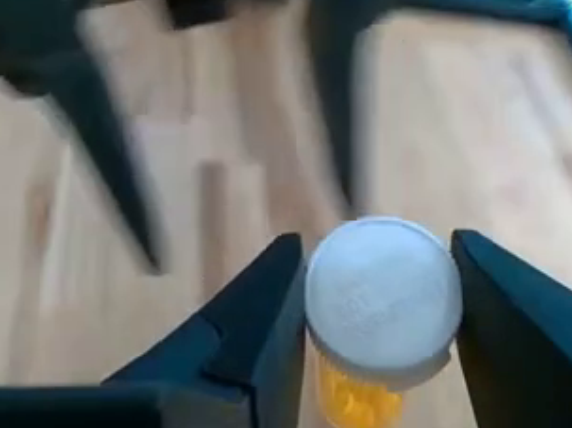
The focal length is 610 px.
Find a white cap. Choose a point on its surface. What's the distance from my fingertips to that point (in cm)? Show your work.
Where the fingertips would meet: pixel (383, 258), depth ~ 10.9 cm
White cap: pixel (384, 293), depth ~ 9.5 cm
Ahead = object depth - fingertip depth = 9.5 - 10.9 = -1.4 cm
Right of the fingertips ~ -0.1 cm
Down from the fingertips ~ 0.3 cm
Distance = sqrt(ahead**2 + right**2 + down**2) = sqrt((-1.4)**2 + (-0.1)**2 + 0.3**2) = 1.4 cm
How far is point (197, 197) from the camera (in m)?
0.40
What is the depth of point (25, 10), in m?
0.14
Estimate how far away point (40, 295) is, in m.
0.33
